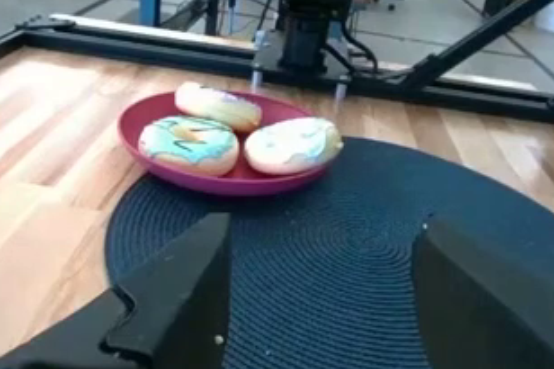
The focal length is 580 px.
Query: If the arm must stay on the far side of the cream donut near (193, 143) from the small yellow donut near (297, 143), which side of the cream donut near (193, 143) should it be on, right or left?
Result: left
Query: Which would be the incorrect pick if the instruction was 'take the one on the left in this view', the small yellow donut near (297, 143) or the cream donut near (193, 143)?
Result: the small yellow donut
